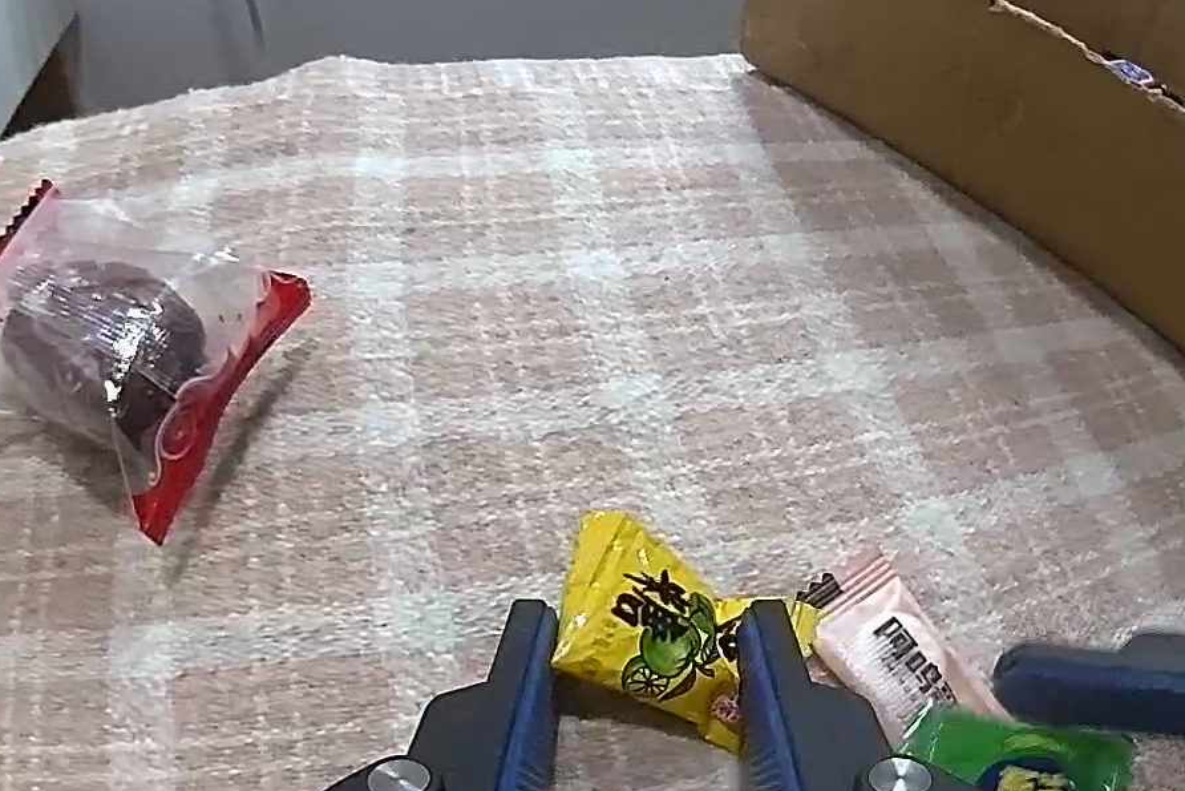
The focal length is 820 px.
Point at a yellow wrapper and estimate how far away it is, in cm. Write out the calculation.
Location: (646, 632)
Endpoints: (632, 696), (691, 571)
Size in the image = sqrt((691 - 632)^2 + (696 - 571)^2) = 138 px
True size: about 2.1 cm
Distance = focal length * true size / size in the image = 820 * 2.1 / 138 = 12.5 cm
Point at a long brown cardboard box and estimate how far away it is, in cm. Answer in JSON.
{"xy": [933, 1], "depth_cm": 17.8}
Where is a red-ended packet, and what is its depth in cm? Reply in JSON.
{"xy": [121, 338], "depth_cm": 11.4}
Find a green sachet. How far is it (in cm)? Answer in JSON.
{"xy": [1059, 775], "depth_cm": 10.8}
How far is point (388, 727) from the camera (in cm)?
11.3
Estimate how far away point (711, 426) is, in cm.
15.5
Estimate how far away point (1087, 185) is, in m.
0.183
